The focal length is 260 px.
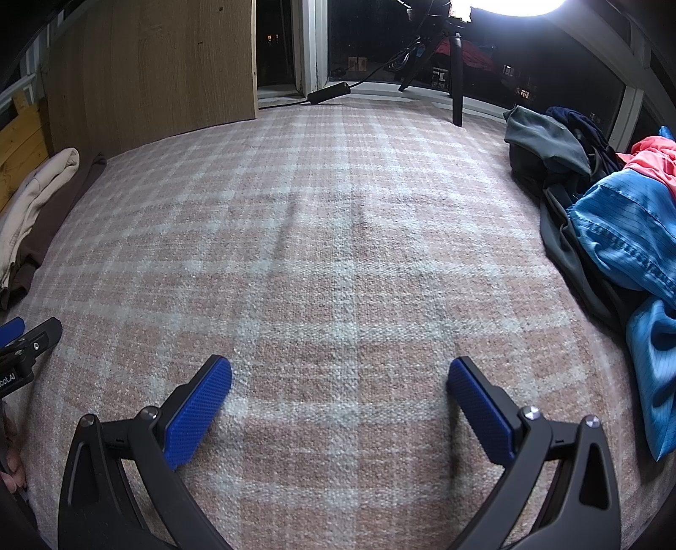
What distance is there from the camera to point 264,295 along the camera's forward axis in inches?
5.53

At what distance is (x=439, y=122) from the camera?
0.323 meters

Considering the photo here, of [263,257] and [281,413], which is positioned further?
[263,257]

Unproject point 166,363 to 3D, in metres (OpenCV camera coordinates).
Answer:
(-0.093, 0.045, 0.114)

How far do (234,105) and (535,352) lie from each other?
1.489 feet

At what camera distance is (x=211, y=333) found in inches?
4.95

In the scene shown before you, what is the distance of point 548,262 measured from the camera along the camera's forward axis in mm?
155

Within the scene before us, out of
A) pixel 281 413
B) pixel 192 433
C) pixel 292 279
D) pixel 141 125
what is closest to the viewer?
pixel 192 433

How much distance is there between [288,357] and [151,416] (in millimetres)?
71

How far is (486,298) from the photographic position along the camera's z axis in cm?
13.8

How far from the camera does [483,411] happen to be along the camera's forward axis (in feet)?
0.240

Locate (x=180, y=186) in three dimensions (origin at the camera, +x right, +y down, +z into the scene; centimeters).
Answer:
(-16.2, -9.6, 21.9)

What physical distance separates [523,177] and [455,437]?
0.903ft

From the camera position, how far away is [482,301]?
0.137 m

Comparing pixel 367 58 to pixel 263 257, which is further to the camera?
pixel 367 58

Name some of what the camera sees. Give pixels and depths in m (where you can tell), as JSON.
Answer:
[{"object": "tripod", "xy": [456, 76], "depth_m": 0.272}, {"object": "blue garment", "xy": [621, 237]}]

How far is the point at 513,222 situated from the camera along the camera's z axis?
18.2cm

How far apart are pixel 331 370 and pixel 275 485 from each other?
60 millimetres
